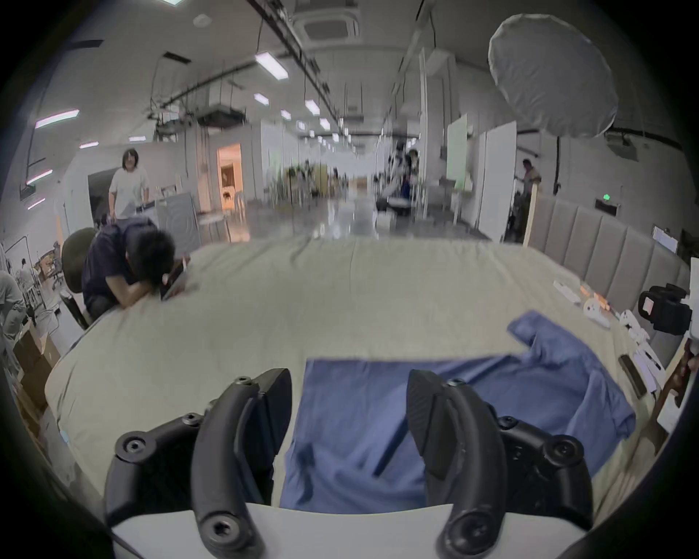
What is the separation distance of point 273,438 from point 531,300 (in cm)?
72.5

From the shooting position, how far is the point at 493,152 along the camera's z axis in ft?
7.457

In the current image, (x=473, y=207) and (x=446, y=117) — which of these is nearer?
(x=473, y=207)

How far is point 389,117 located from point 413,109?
0.899m

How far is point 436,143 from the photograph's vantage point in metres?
4.537

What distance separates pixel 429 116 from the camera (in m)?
4.260

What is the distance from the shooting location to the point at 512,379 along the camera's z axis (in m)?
0.267

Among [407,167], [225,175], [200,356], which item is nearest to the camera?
[200,356]

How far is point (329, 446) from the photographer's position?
0.205 m

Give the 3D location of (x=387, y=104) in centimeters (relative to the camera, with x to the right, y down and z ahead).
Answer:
(128.9, -602.1, 536.5)

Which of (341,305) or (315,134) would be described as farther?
(315,134)

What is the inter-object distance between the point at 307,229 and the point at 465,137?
11.047 ft

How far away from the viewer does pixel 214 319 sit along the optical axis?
0.425 m

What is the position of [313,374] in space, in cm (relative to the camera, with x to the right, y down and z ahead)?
(-5.9, 15.2, 31.1)

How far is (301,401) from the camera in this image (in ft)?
0.865

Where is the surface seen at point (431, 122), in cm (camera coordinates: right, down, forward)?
(224.5, -434.9, 433.1)

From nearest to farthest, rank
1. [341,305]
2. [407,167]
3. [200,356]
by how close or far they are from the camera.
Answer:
[200,356]
[341,305]
[407,167]

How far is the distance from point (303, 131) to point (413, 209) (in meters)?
4.902

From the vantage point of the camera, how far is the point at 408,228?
10.443 ft

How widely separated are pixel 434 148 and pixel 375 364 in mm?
6100

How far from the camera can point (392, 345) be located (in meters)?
0.371

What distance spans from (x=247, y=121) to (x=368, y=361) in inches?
315.96
